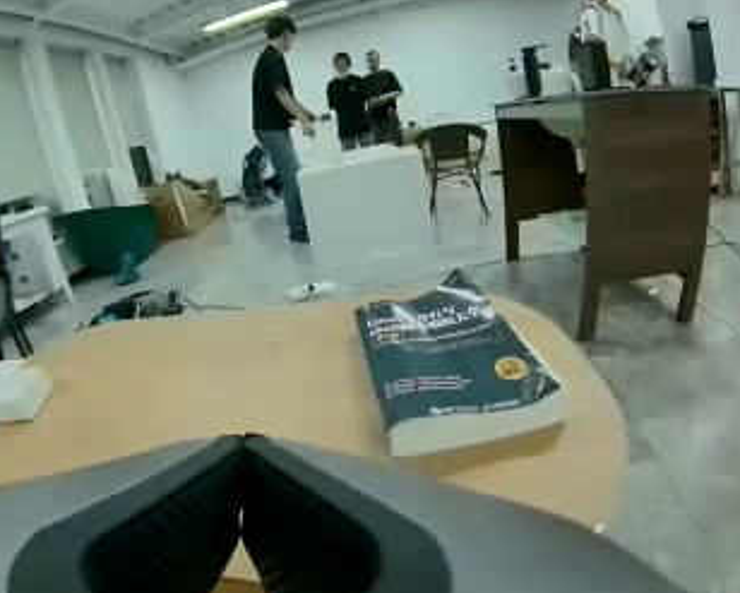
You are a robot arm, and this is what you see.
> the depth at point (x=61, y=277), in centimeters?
201 cm
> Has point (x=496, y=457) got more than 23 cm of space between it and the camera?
Yep
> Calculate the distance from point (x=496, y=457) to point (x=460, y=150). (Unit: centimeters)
251 cm
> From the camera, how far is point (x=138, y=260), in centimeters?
285 cm
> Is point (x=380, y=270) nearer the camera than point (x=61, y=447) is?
Nope
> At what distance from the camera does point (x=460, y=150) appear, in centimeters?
251 cm
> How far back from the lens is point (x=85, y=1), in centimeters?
214 cm
